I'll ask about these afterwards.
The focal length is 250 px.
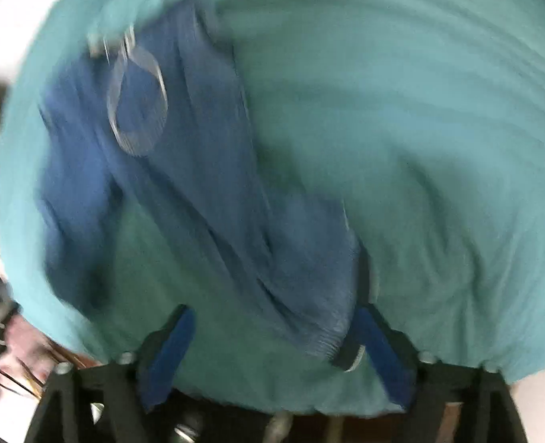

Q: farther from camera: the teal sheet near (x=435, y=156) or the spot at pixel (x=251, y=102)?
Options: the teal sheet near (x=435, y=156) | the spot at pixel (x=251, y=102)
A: the spot at pixel (x=251, y=102)
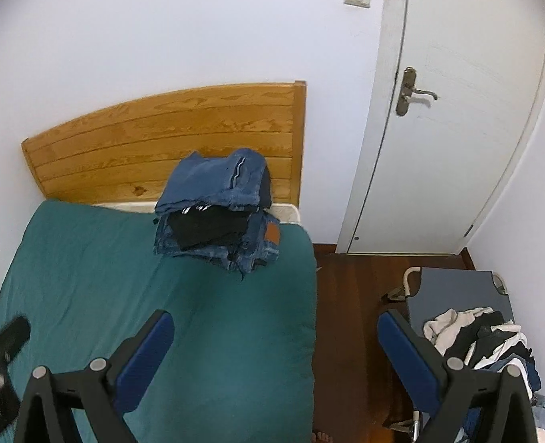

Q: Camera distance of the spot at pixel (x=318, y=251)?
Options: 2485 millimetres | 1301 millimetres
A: 1301 millimetres
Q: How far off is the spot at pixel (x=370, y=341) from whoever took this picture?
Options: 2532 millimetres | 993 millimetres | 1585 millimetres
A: 993 millimetres
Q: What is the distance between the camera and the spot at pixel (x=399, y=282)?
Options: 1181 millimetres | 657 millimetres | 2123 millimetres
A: 1181 millimetres
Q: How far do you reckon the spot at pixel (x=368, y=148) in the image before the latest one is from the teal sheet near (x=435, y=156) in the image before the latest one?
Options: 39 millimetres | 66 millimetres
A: 66 millimetres
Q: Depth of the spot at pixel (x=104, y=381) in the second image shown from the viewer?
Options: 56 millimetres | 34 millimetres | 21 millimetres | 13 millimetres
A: 56 millimetres
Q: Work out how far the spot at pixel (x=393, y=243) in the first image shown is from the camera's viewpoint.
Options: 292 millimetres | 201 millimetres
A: 201 millimetres
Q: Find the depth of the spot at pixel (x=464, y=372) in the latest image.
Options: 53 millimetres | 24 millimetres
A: 53 millimetres
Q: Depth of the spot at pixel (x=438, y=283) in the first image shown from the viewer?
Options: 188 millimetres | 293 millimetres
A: 188 millimetres
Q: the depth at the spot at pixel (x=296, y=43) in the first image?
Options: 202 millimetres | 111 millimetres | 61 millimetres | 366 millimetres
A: 202 millimetres
